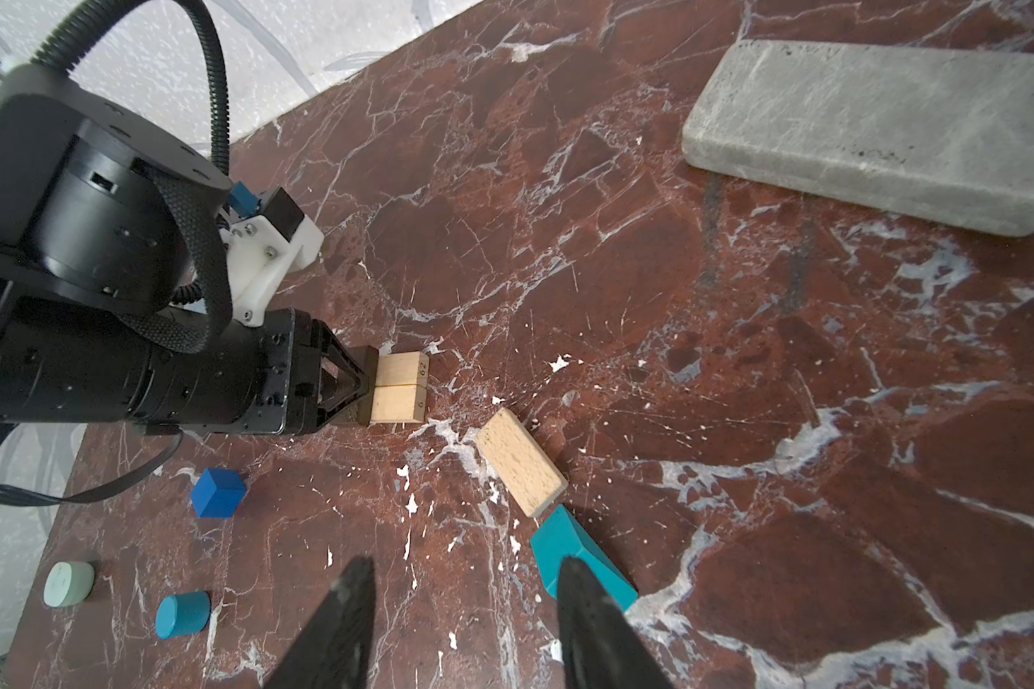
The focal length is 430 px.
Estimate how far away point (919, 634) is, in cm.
17.4
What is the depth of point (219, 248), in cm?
17.8
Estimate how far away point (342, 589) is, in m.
0.081
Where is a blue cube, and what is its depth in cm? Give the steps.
Pixel: (221, 489)
Edge pixels: (197, 483), (237, 506)
Apparent size = √((237 − 197)² + (506 − 483)²) = 46 px
True size ≈ 4.0 cm
Distance = focal length × true size / apparent size = 430 × 4.0 / 46 = 37.4 cm
